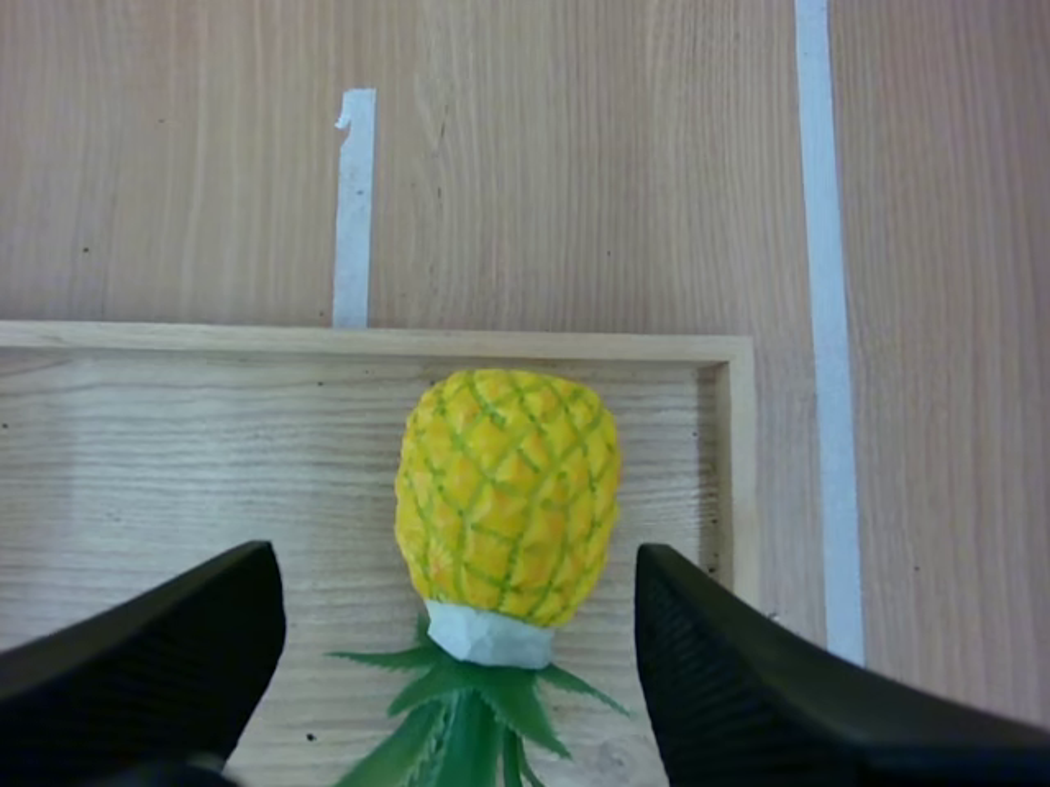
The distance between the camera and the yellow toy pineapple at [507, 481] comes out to 14.6 cm.
